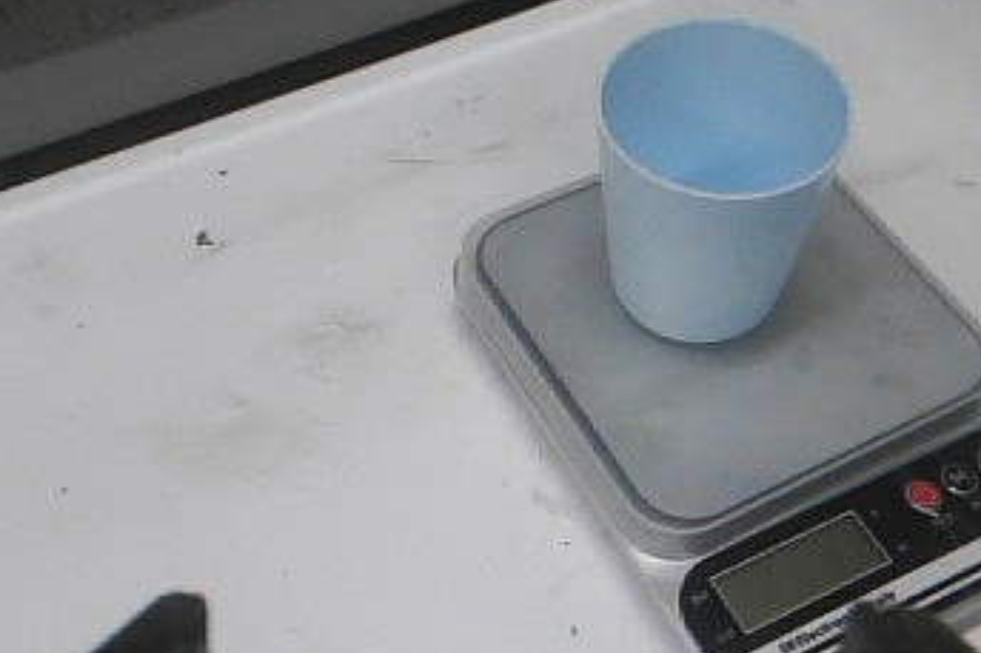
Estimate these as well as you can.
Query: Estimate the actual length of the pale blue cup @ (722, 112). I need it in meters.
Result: Roughly 0.098 m at its longest.
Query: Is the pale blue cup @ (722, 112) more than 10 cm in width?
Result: Nope
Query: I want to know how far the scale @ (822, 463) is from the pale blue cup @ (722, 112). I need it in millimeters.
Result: Around 114 mm, point to point.
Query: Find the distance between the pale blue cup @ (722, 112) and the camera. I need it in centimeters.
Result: About 44.0 cm.
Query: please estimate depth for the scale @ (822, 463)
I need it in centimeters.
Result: Roughly 43.5 cm.
